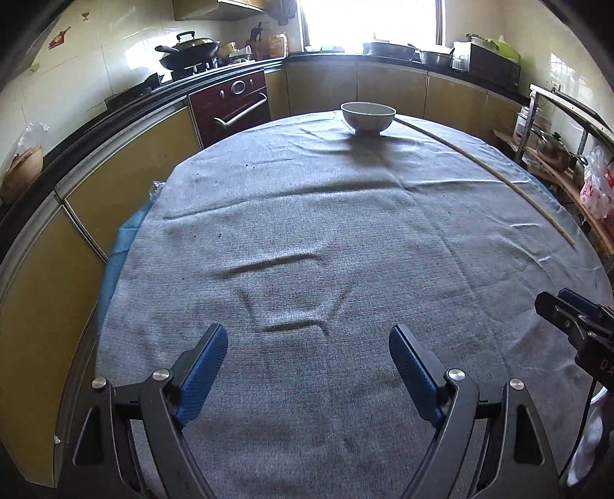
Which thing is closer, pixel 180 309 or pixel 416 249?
pixel 180 309

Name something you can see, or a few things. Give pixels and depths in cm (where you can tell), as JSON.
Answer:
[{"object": "long thin pale stick", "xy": [481, 164], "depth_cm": 35.3}, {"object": "grey cloth", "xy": [307, 230], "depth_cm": 25.4}, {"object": "white bowl", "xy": [368, 117], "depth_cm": 37.2}, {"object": "wok", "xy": [188, 52]}, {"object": "dark red oven", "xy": [234, 104], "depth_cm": 67.3}]

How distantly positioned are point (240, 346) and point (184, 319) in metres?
0.064

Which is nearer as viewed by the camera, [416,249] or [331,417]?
[331,417]

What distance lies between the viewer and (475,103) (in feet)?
2.969

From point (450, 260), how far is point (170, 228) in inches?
13.52

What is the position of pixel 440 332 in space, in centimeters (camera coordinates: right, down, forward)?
(11.3, 5.9, 17.0)

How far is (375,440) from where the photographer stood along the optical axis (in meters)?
0.124

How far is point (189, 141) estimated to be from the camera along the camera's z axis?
515 mm

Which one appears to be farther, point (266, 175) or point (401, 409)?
point (266, 175)

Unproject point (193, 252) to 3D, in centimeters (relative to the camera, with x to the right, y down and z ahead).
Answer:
(-12.9, -1.2, 24.7)

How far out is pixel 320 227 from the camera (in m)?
0.256

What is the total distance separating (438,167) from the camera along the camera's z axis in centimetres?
33.7

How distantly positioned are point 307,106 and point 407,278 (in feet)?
4.685

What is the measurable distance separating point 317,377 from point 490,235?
0.268m

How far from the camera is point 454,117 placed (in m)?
1.035

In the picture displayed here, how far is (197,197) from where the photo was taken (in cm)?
32.2

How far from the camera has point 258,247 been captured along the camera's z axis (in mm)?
245
